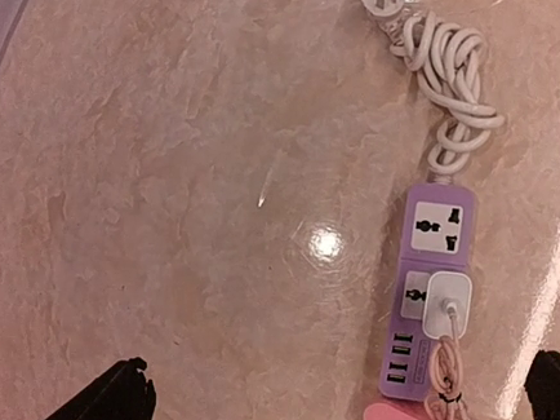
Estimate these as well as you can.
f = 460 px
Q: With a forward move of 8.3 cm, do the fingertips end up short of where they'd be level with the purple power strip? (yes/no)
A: Yes
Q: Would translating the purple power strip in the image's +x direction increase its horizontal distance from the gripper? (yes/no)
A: Yes
